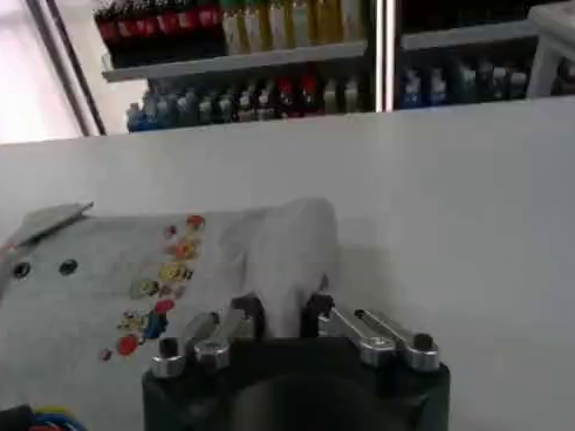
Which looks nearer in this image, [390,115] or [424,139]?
[424,139]

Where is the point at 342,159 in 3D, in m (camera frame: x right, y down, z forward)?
(0.058, -0.059, 0.418)

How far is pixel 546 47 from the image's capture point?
92.3cm

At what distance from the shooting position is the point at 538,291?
9.69 inches

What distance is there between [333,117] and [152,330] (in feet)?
1.21

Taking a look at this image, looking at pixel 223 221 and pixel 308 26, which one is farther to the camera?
pixel 308 26

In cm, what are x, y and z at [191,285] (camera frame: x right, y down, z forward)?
(-7.0, 5.0, 27.8)

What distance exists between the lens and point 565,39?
0.81 meters

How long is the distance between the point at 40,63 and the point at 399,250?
2.39 meters

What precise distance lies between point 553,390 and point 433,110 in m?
0.38

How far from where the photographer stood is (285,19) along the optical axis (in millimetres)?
1160

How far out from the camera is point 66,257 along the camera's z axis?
0.32 metres

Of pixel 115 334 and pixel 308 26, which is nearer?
pixel 115 334

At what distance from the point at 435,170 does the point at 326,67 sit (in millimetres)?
1072

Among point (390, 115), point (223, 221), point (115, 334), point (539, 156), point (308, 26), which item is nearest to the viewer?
point (115, 334)

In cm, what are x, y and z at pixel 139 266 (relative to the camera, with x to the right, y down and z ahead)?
(-11.7, 4.0, 30.2)

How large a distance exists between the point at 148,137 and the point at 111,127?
1.84 meters

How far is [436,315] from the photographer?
23.9 centimetres

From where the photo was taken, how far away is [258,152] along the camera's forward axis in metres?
0.46

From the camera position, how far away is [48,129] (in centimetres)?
226.0

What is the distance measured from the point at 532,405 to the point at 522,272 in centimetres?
9.7

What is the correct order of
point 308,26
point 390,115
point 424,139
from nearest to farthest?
point 424,139
point 390,115
point 308,26

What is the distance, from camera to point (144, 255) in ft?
1.02
